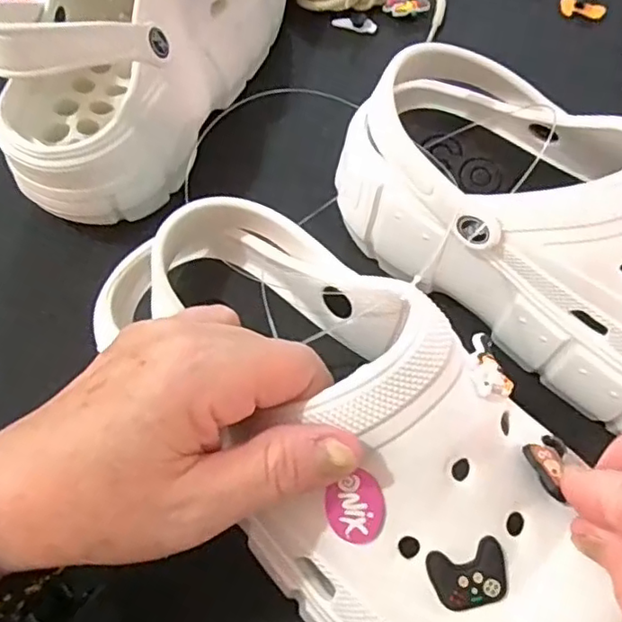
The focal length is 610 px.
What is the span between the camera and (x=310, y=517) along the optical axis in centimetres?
21.4

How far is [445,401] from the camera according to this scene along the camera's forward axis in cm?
20.5

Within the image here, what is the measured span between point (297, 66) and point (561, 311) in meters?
0.262

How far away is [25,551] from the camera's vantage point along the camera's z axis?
0.178m

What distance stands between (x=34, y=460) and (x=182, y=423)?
0.144ft

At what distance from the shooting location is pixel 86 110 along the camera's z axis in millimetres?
346

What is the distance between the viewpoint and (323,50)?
435mm

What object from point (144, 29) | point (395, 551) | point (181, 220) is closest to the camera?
point (395, 551)

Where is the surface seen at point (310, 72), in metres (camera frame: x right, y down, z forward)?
(0.000, -0.169, 0.426)

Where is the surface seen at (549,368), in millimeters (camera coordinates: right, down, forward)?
(114, 27, 295)

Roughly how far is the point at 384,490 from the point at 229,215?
0.442 ft

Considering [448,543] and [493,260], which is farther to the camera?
[493,260]

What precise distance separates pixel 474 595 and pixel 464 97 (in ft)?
0.777

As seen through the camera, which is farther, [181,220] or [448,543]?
[181,220]

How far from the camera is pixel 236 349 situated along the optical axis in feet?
0.619

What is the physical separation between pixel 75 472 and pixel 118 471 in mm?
12

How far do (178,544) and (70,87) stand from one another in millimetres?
284

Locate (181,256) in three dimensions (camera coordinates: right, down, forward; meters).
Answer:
(-0.060, -0.025, 0.280)

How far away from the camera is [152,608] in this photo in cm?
25.0

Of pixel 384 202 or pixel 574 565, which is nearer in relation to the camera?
pixel 574 565

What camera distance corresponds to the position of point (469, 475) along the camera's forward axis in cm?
20.8

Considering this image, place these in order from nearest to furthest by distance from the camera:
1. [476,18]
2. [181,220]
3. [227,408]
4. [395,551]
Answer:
1. [227,408]
2. [395,551]
3. [181,220]
4. [476,18]

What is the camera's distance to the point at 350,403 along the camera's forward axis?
0.656ft
